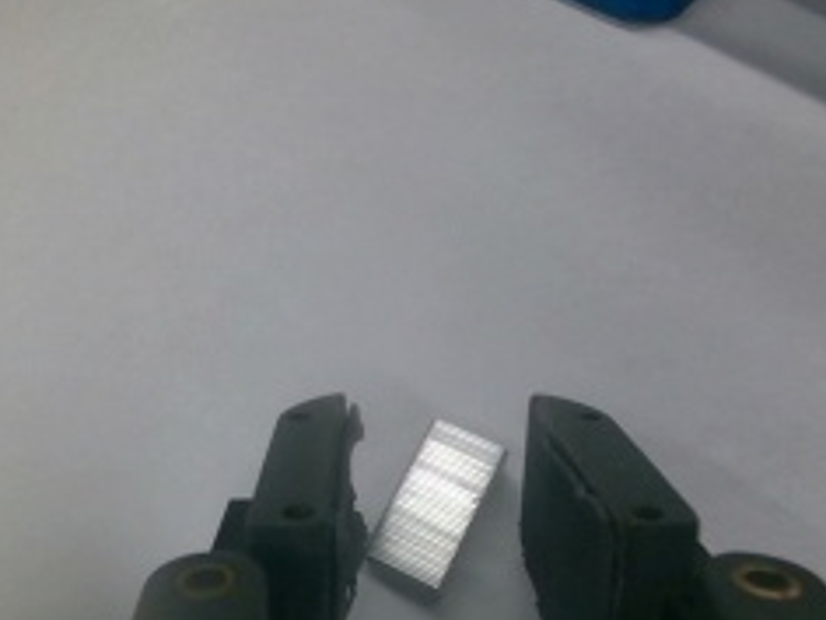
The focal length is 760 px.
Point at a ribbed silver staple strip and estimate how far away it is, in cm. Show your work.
Location: (435, 506)
Edges: (400, 574), (471, 433)
Size in the image = √((471 - 400)² + (574 - 433)²) = 158 px
Real size ≈ 2.5 cm
Distance = focal length · real size / size in the image = 760 · 2.5 / 158 = 12.0 cm
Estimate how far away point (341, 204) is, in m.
0.149
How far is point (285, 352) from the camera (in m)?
0.137
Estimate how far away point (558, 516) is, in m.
0.084
